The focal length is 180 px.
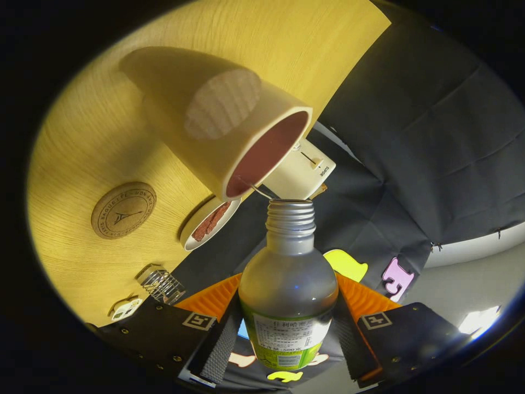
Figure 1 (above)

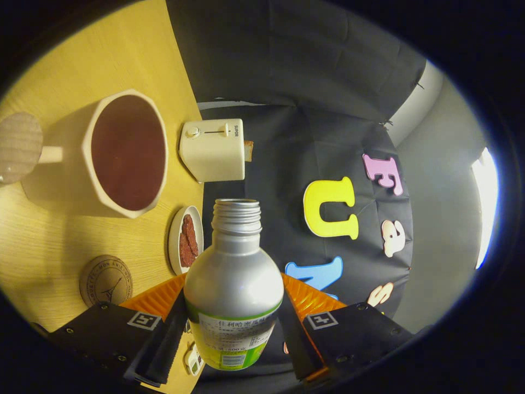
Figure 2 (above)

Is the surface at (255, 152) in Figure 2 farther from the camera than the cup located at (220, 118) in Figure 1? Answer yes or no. Yes.
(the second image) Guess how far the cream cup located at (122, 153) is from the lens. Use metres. 0.094 m.
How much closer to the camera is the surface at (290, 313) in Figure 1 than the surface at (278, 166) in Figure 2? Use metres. 0.747 m.
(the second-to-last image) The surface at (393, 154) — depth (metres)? 0.767 m.
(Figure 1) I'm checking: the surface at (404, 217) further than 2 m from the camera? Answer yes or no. No.
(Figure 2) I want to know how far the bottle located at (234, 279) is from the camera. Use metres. 0.086 m.
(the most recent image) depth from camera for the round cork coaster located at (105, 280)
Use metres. 0.112 m.
